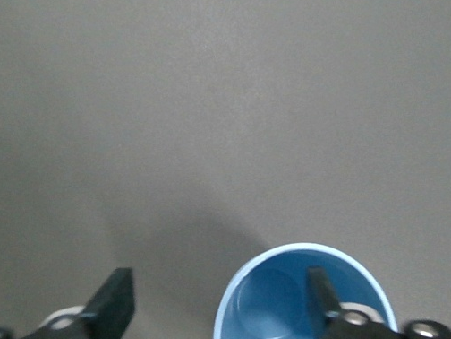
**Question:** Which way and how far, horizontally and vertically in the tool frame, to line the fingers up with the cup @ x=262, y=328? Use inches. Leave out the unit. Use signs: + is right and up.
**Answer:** [0.9, -2.1]

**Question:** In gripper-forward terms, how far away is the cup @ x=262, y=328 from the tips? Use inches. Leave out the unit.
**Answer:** 2.4

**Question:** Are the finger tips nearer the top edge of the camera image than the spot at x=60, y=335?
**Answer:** yes

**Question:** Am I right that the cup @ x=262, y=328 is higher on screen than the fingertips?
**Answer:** no

